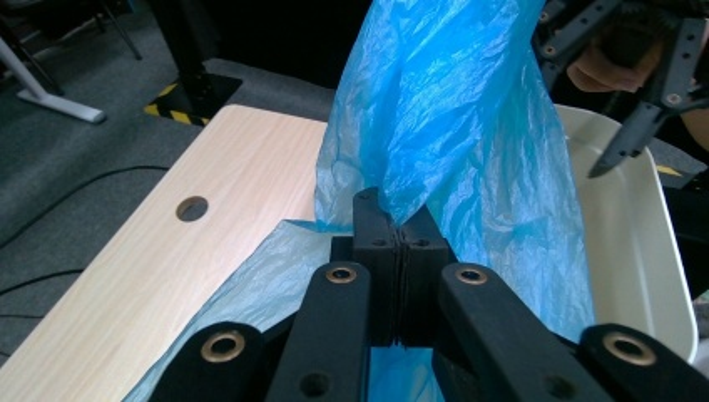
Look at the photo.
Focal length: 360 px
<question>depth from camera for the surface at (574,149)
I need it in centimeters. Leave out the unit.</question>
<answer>24.4</answer>
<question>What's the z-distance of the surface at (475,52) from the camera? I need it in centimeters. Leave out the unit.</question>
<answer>12.2</answer>
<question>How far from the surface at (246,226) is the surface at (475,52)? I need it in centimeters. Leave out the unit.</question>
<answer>47.5</answer>
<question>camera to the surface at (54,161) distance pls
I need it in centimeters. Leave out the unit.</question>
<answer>152.6</answer>
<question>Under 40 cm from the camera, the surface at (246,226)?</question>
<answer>no</answer>
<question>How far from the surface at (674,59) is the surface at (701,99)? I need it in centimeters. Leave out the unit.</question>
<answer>2.5</answer>
